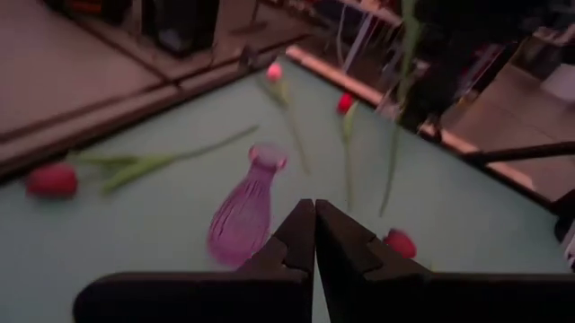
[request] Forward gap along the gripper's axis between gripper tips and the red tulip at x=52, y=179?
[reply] 18.5 cm.
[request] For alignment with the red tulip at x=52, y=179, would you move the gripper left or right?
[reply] Left.
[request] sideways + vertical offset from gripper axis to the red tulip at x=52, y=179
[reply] Left: 26.3 cm and down: 6.5 cm.
